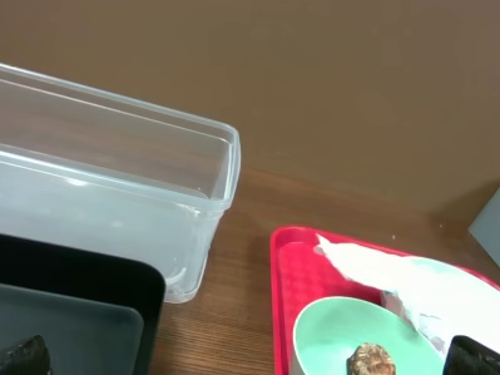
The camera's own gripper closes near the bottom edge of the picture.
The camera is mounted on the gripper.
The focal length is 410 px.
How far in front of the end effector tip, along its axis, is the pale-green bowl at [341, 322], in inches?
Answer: 7.4 in ahead.
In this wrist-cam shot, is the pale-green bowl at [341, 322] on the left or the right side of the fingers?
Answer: right
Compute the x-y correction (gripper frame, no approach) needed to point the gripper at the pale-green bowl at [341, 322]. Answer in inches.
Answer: You'd move 2.9 in right and 6.1 in down.
